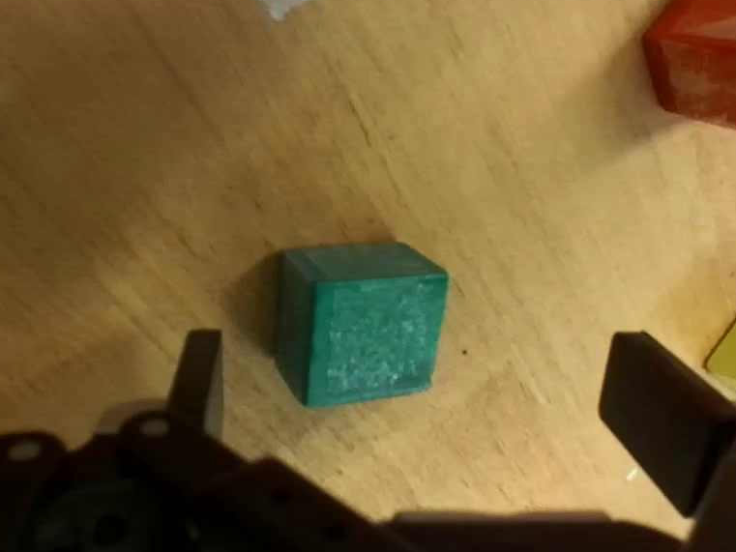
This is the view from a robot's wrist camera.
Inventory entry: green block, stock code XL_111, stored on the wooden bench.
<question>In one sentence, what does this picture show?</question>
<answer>A green block sits on a wooden surface between the dark fingers of a gripper, with parts of a red object and a yellow object at the right edge.</answer>
<question>Which is further into the scene, the green block at pixel 381,337 or the surface at 706,146?</question>
<answer>the surface at 706,146</answer>
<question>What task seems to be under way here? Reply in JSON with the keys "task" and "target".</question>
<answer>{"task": "positioning a gripper, probably to pick up an object", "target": "green block"}</answer>
<question>Would the surface at 195,478 be farther from the viewpoint than the surface at 347,134? (yes/no)</question>
<answer>no</answer>
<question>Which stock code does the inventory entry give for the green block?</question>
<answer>XL_111</answer>
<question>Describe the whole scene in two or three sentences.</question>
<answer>The camera looks down at a light wooden surface with visible grain, where a green block with a scuffed face rests near the middle. Dark gripper parts come into view along the bottom, with a finger on either side of the block. A red object is cut off at the upper right, and a bit of something yellow shows at the right edge.</answer>
<question>Taking the surface at 202,124 as the reference, how far behind it is the surface at 402,419 in depth (mm)?</question>
<answer>51 mm</answer>
